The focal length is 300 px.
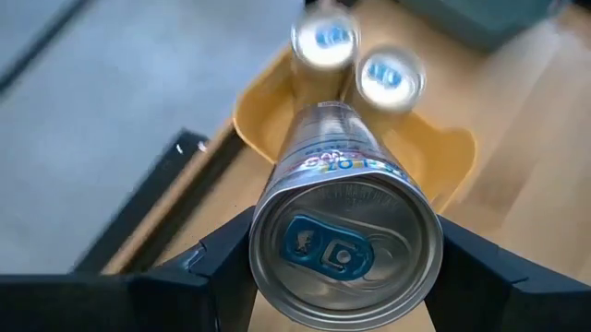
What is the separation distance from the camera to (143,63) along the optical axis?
4.240ft

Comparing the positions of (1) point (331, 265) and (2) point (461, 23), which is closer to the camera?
(1) point (331, 265)

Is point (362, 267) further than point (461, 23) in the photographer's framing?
No

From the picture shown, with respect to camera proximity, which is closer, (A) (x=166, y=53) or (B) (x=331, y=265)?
(B) (x=331, y=265)

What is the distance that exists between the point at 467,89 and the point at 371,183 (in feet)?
1.17

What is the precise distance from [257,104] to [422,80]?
15.6 centimetres

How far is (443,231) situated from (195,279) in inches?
2.54

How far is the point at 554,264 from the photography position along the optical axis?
32.5 centimetres

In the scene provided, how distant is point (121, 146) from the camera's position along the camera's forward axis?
3.994 feet

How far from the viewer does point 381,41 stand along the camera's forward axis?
0.38 meters

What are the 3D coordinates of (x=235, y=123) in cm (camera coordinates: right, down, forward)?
(-5.6, -4.1, 26.8)

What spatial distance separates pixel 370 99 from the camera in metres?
0.22

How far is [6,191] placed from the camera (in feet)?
3.88

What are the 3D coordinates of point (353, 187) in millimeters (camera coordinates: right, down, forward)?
(15, 5, 81)

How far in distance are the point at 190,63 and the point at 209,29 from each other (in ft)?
0.59

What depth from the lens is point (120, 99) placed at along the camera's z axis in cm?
125.8

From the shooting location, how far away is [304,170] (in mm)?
86
